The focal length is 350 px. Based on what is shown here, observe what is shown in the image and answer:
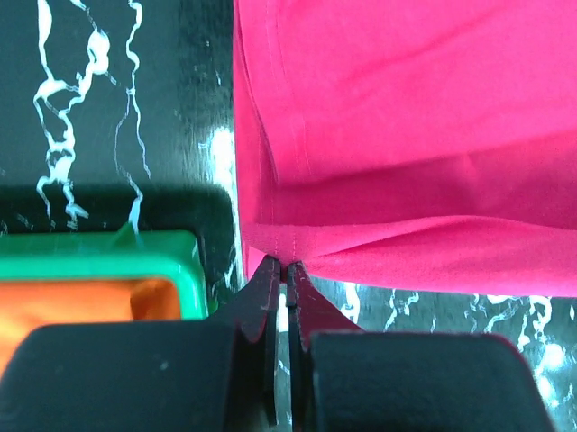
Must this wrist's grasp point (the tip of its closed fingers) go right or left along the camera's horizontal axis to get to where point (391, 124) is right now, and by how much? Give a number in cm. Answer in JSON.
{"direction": "right", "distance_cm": 5.9}

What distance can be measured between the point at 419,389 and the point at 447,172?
20.0 cm

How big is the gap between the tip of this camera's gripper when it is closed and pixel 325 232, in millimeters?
23

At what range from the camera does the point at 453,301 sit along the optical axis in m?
0.252

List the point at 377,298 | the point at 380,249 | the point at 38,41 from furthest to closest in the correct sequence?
the point at 377,298 → the point at 38,41 → the point at 380,249

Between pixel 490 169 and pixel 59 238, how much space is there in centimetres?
25.7

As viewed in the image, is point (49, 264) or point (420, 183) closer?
point (49, 264)

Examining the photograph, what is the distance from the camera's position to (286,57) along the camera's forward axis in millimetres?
181

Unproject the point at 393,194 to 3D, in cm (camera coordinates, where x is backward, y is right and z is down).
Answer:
(-20.8, 6.1, -1.5)

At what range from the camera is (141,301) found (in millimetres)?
179

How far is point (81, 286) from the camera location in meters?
0.165

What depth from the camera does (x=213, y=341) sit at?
40mm

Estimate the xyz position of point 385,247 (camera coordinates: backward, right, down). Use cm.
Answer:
(-15.8, 4.3, 1.3)

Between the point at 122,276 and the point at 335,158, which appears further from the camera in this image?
the point at 335,158

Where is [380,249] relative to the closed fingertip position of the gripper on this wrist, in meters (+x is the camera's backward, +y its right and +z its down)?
(-0.008, 0.043, -0.006)

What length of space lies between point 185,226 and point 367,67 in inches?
5.60

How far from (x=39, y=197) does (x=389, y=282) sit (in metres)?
0.210

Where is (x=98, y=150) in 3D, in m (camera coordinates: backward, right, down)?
(-0.203, -0.111, -0.040)

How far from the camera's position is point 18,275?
160mm

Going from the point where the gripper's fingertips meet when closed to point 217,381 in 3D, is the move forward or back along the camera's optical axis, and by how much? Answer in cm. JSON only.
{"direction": "back", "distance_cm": 10.7}

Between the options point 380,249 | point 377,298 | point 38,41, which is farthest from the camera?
point 377,298

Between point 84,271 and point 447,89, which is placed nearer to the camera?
point 84,271

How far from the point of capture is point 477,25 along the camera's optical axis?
181 millimetres

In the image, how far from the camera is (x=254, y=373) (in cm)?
6.7

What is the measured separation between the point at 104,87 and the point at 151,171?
0.051 m

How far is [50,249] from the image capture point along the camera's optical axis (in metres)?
0.173

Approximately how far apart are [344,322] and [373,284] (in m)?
0.088
